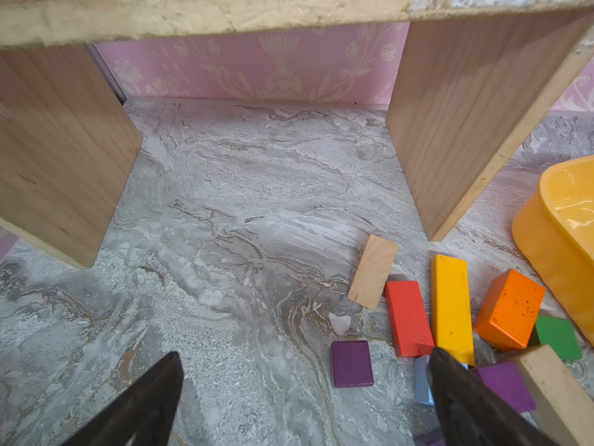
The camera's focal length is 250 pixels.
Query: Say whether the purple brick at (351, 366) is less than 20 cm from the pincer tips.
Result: Yep
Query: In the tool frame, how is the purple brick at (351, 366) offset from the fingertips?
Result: 3.5 cm right, 9.3 cm down, 6.1 cm forward
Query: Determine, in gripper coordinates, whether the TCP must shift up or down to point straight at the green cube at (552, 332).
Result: Down
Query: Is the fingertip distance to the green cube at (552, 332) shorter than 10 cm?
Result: Nope
